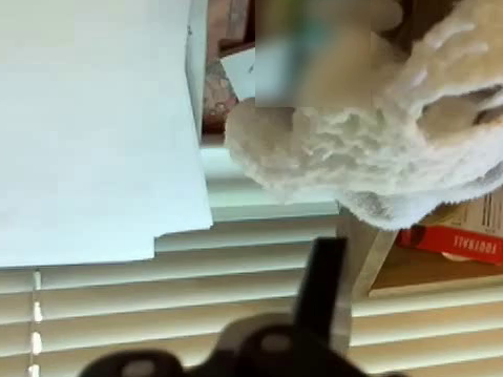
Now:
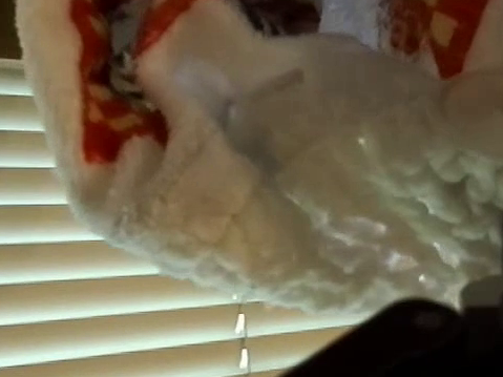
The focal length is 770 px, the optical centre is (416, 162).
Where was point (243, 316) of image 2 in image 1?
out of view
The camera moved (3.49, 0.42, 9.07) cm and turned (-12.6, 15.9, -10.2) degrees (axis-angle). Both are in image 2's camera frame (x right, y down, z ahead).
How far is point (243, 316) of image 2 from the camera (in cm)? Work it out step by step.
Same point in image 1: out of view, so can't triangulate
Estimated depth ≈ 44.0 cm
